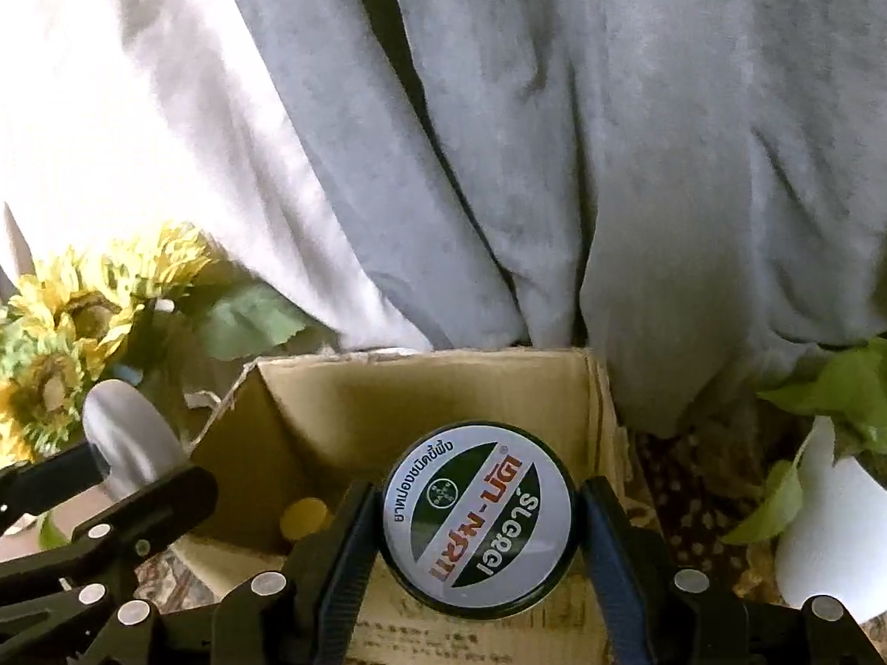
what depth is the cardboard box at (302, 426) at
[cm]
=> 34
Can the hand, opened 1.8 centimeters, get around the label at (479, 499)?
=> No
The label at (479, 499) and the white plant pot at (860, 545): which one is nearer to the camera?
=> label
